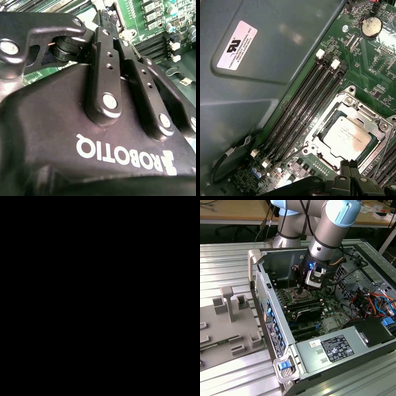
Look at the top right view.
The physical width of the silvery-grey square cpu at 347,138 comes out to 4 cm.
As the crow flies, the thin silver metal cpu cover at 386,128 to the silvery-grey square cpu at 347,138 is 4 cm.
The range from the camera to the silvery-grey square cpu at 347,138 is 18 cm.
